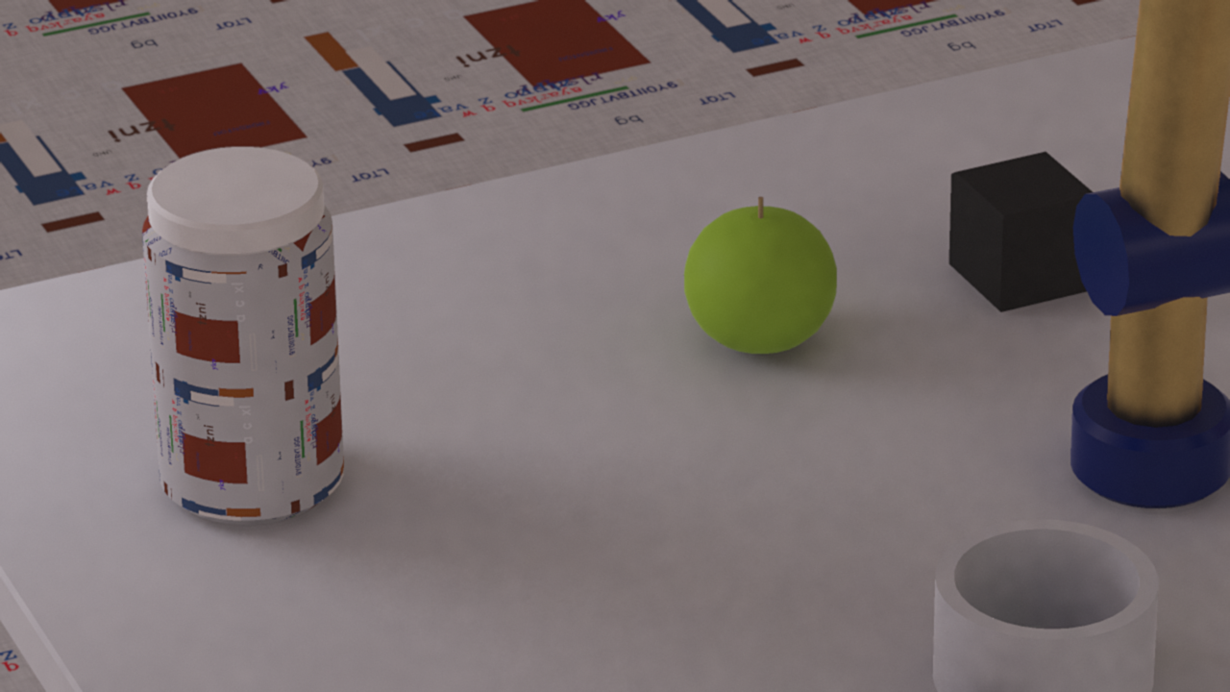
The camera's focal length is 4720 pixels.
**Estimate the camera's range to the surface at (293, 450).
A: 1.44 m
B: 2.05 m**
B: 2.05 m

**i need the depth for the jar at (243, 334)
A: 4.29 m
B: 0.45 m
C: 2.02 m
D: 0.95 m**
C: 2.02 m

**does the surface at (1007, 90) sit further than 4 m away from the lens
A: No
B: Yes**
A: No

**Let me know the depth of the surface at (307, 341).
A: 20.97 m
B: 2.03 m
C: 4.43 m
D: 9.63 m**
B: 2.03 m

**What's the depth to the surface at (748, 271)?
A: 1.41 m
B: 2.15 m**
B: 2.15 m

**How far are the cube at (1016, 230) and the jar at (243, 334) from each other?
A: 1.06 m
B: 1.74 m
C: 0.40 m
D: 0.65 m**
C: 0.40 m

